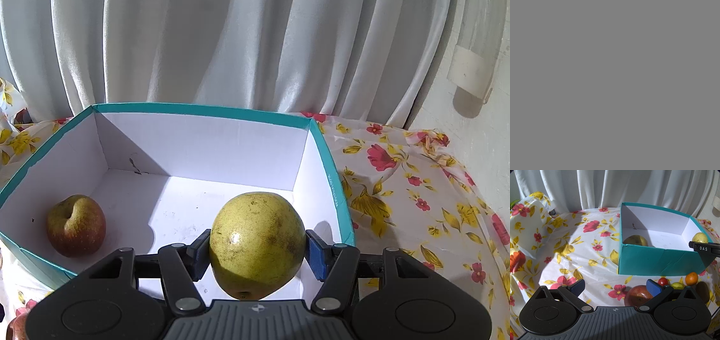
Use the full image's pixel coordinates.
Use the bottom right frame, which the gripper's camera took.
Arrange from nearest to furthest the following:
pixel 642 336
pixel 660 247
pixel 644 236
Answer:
pixel 642 336, pixel 660 247, pixel 644 236

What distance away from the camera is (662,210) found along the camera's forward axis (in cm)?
29.0

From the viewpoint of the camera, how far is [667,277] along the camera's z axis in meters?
0.232

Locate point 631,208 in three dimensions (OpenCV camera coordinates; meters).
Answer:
(0.054, -0.161, 0.300)

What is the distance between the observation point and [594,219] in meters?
0.409

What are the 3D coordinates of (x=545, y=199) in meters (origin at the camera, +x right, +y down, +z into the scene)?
(-0.304, -0.252, 0.293)

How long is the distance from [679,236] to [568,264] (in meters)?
0.438

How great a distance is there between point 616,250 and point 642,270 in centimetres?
11.1

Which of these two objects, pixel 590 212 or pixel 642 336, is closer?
pixel 642 336

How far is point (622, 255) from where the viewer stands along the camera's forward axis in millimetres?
180

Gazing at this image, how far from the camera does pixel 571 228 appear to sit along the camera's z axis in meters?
0.369

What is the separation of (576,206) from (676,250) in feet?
1.600

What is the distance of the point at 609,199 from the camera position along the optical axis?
42.1cm

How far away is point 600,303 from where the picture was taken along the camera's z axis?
0.640ft

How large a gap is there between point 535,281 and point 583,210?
389 mm

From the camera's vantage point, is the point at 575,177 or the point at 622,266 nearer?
the point at 622,266

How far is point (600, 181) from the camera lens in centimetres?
34.9
